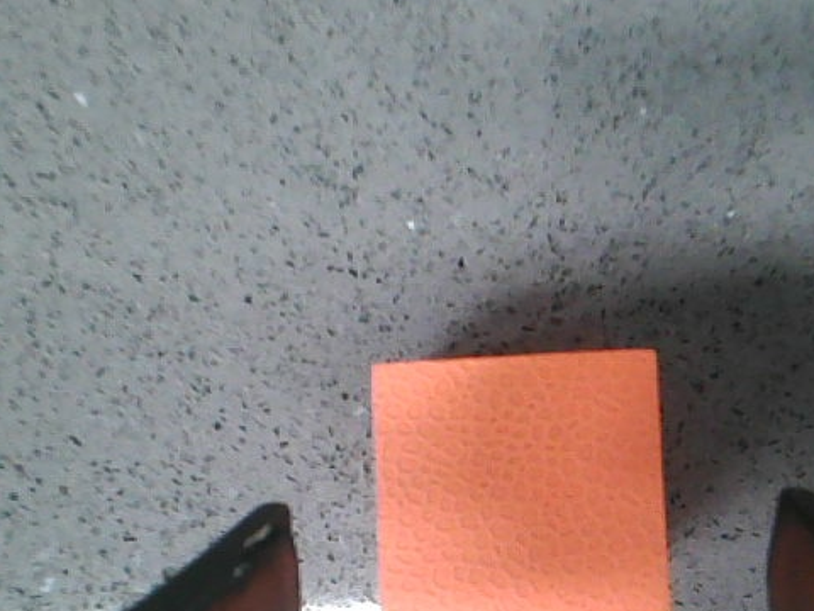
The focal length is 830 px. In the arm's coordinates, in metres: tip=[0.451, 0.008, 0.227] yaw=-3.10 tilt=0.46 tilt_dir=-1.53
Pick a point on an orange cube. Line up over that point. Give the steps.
Orange cube: pixel (521, 465)
Going straight down, the gripper lands at: (551, 515)
Error right in the picture ≈ -0.007 m
Error up in the picture ≈ 0.010 m
Picture right, in the arm's axes = (cos(yaw), sin(yaw)) = (cos(-3.10), sin(-3.10)) = (-0.999, -0.042)
Picture up, in the arm's axes = (-sin(yaw), cos(yaw)) = (0.042, -0.999)
Move = error right × picture right + error up × picture up = -0.007 × (-0.999, -0.042) + 0.010 × (0.042, -0.999) = (0.007, -0.010) m
Target = tip + move = (0.451, 0.008) + (0.007, -0.010) = (0.458, -0.002) m
Length of the move = √(0.007² + (-0.010)²) = 0.012 m
Lined up already (within 0.02 m)? 0.012 < 0.02, so yes
